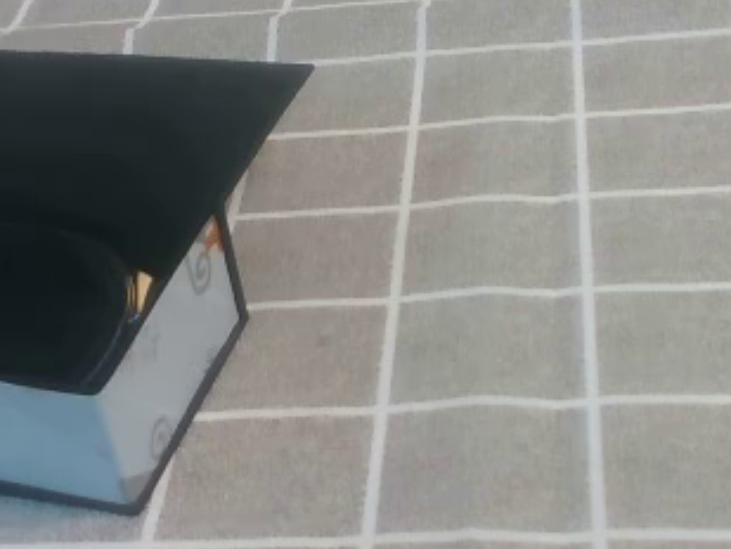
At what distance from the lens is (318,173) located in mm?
406

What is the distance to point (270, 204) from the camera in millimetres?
397

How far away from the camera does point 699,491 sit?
296 mm

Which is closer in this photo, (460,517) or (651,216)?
(460,517)

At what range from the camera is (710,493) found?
0.969 feet

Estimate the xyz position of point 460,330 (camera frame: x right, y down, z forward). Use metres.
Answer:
(0.023, 0.013, 0.346)

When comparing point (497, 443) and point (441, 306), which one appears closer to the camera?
point (497, 443)

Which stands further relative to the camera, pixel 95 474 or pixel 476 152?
pixel 476 152

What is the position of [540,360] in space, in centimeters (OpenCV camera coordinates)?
(4.1, 2.0, 33.3)

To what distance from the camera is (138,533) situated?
12.14 inches

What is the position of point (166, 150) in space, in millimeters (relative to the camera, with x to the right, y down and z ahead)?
(-49, -31, 355)

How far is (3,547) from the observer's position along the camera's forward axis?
1.020 feet

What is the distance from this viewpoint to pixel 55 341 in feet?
1.005

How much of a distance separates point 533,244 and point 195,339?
0.092m

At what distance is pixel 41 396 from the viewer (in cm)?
29.6

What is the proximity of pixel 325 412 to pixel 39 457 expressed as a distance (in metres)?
0.065

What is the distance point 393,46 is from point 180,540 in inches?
8.01

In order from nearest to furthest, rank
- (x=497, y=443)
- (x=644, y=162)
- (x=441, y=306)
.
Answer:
(x=497, y=443), (x=441, y=306), (x=644, y=162)

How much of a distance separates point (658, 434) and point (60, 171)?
158 millimetres

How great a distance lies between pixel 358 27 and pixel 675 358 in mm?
186

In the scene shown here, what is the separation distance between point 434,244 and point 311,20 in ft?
0.437

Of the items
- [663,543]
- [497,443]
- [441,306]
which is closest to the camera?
[663,543]

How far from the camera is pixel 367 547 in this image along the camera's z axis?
0.973ft
